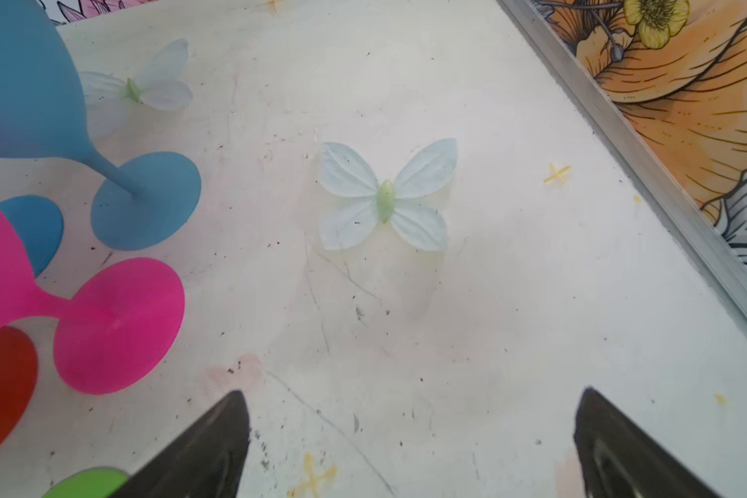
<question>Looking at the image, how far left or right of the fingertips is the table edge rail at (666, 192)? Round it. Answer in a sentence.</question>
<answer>To line the gripper up with the table edge rail at (666, 192), it needs to move 20 centimeters to the right.</answer>
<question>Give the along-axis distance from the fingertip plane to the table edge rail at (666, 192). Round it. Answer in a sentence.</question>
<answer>The axial distance from the jaws to the table edge rail at (666, 192) is 17 centimeters.</answer>
